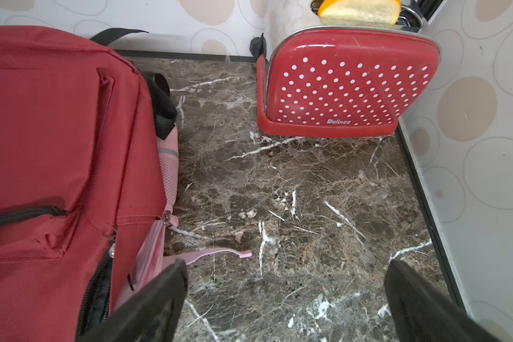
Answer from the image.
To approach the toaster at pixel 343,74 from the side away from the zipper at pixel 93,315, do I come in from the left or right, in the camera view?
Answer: right
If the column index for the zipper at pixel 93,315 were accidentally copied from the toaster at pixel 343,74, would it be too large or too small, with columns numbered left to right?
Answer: too large
